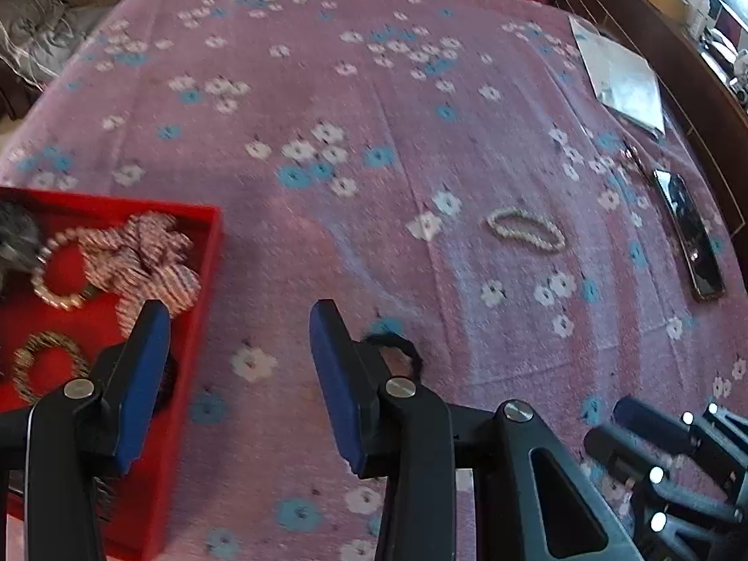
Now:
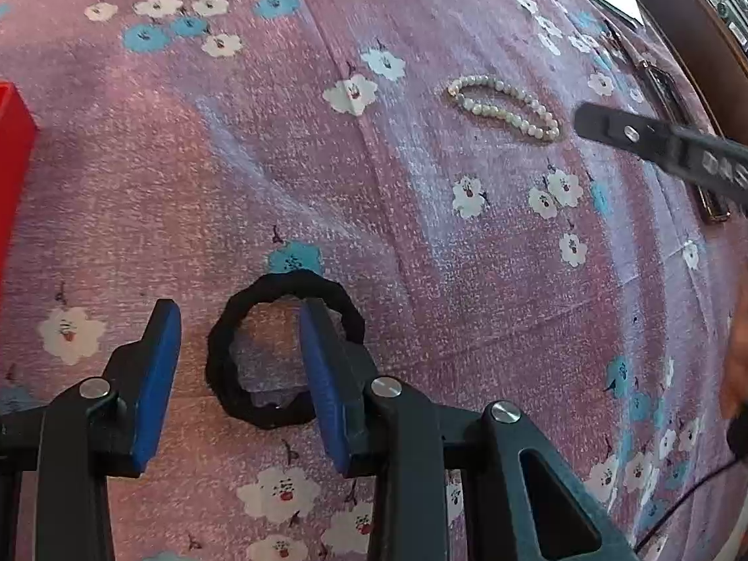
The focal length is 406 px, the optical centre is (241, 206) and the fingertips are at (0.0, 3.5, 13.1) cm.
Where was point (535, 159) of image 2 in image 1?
[543, 265]
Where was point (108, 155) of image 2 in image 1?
[275, 258]
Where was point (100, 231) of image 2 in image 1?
[272, 304]
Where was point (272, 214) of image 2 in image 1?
[374, 300]
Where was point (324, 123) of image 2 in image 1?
[407, 245]
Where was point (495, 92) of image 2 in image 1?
[521, 219]
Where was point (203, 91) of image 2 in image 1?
[334, 221]
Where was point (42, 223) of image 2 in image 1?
[232, 296]
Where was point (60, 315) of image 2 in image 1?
[246, 352]
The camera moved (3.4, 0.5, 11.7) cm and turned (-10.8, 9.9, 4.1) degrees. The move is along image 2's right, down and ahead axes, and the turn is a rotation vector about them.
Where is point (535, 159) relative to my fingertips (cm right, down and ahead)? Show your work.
Match in image 1: (543, 265)
Lens distortion: too large to triangulate
Depth ≈ 17.3 cm
Right of the camera ≈ 15.6 cm
Down from the camera ≈ -2.5 cm
Offset = (right, down, depth) − fingertips = (15.6, -2.5, 17.3) − (0.0, 3.5, 13.1) = (15.6, -6.0, 4.2) cm
Is that point where the fingertips would close? no
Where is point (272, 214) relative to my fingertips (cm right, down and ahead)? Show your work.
Match in image 1: (374, 300)
Lens distortion: too large to triangulate
Depth ≈ 15.9 cm
Right of the camera = (x − centre x) × depth ÷ focal length = (272 − 241) × 15.9 ÷ 406 = 1.2 cm
Down from the camera = (y − centre y) × depth ÷ focal length = (214 − 206) × 15.9 ÷ 406 = 0.3 cm
Offset = (right, down, depth) − fingertips = (1.2, 0.3, 15.9) − (0.0, 3.5, 13.1) = (1.2, -3.2, 2.8) cm
Is that point where the fingertips would close? no
